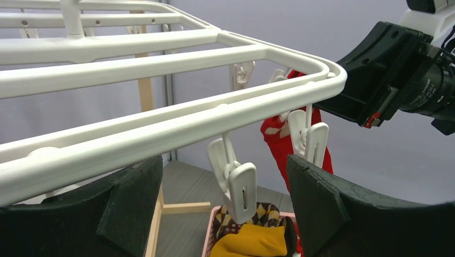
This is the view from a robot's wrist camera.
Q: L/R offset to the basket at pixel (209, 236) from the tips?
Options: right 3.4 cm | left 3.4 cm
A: left 3.4 cm
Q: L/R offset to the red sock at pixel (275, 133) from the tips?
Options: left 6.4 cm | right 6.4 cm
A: right 6.4 cm
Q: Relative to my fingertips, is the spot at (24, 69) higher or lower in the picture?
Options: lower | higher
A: higher
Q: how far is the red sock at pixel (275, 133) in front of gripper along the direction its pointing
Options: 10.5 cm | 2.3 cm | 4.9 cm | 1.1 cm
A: 10.5 cm
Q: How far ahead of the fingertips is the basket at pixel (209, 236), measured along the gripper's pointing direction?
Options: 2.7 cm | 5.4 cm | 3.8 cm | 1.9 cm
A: 5.4 cm
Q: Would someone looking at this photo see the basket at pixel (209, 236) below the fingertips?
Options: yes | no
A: yes
